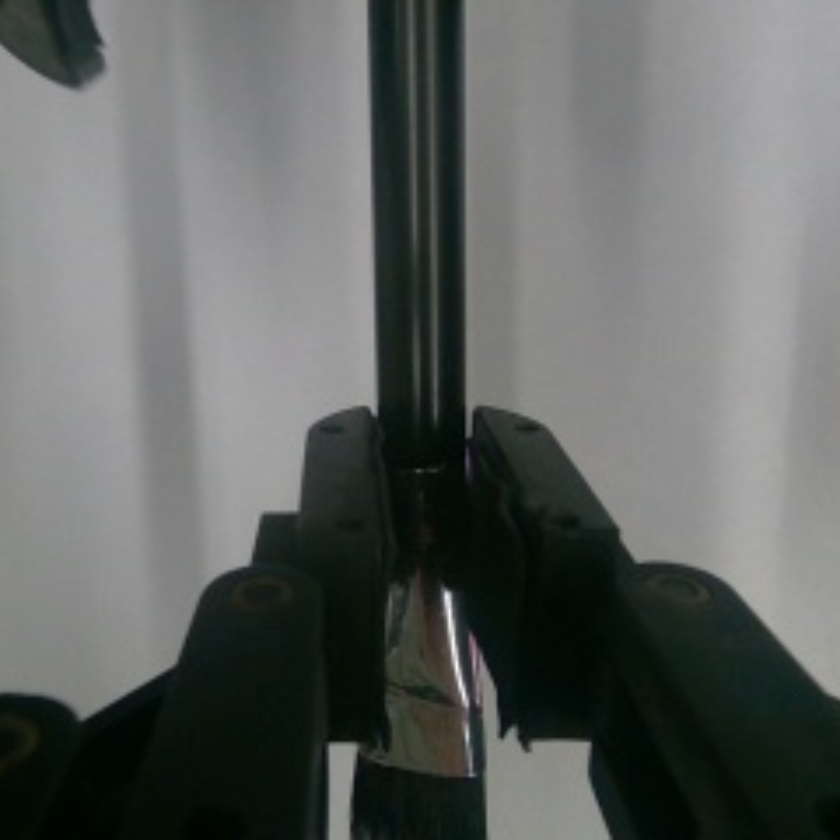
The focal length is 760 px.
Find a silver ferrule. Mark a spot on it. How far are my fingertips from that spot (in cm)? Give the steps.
Where the fingertips would meet: at (415, 464), depth ≈ 11.2 cm
Silver ferrule: at (432, 743), depth ≈ 8.8 cm
Ahead = object depth − fingertip depth = 8.8 − 11.2 = -2.4 cm
Right of the fingertips ≈ 0.0 cm
Down from the fingertips ≈ 3.1 cm
Total distance = √(ahead² + right² + down²) = √((-2.4)² + 0.0² + 3.1²) = 3.9 cm
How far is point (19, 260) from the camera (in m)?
0.191
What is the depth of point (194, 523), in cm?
20.7
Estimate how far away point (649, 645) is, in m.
0.062
